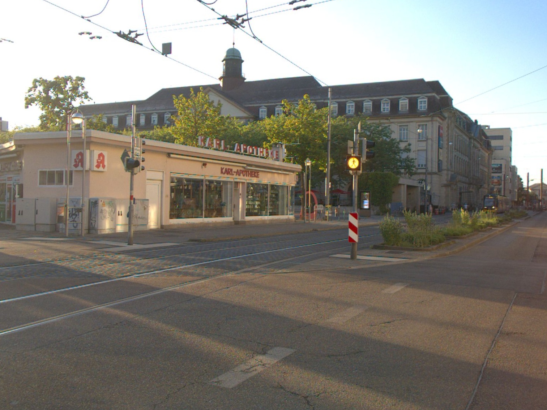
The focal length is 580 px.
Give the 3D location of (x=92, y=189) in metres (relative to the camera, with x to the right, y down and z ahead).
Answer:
(-7.44, -0.62, 23.74)

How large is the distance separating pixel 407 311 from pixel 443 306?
0.88 metres

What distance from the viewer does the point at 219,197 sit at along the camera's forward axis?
35132 millimetres

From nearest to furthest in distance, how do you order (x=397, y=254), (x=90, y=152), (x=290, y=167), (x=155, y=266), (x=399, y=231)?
1. (x=155, y=266)
2. (x=397, y=254)
3. (x=399, y=231)
4. (x=90, y=152)
5. (x=290, y=167)

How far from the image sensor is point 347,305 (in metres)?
8.28

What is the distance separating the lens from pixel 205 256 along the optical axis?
1454 centimetres

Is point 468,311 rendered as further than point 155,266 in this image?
No

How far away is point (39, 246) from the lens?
1628 centimetres

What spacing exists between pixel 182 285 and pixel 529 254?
12.8 metres

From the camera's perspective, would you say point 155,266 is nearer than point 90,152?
Yes

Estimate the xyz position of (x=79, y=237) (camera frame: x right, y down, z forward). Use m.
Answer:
(-6.46, 1.04, 19.26)

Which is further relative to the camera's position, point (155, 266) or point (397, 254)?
point (397, 254)

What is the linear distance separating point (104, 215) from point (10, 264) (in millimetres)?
11881

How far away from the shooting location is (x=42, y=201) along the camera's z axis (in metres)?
24.3

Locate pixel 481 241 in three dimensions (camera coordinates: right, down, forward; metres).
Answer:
(8.19, 1.38, 23.33)

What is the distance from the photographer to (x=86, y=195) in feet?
77.0

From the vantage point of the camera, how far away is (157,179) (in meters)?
28.0

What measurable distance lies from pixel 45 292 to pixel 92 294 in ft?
2.35

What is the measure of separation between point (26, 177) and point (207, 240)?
976cm

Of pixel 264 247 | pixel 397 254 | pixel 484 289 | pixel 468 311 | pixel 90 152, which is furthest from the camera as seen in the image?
pixel 90 152

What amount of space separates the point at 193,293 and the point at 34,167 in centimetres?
1881

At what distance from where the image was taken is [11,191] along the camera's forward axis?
97.9ft

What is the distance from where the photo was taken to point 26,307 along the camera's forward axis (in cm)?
744
